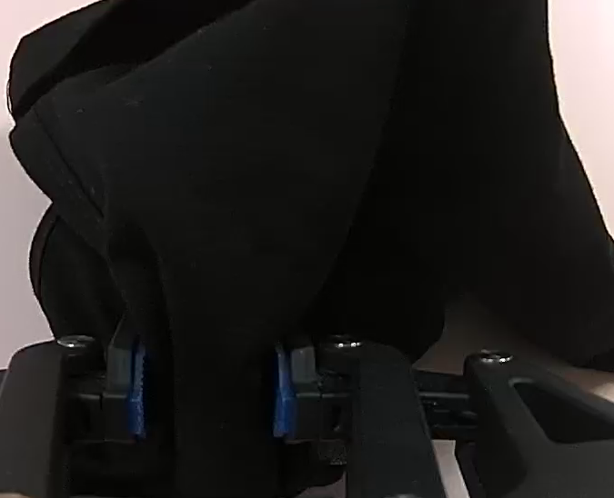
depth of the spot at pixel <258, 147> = 4 inches
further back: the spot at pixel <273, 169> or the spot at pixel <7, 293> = the spot at pixel <7, 293>
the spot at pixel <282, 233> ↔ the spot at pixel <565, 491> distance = 2 inches
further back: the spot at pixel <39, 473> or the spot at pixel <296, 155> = the spot at pixel <296, 155>
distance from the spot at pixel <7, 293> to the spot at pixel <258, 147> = 5 inches
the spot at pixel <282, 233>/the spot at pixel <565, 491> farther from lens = the spot at pixel <282, 233>
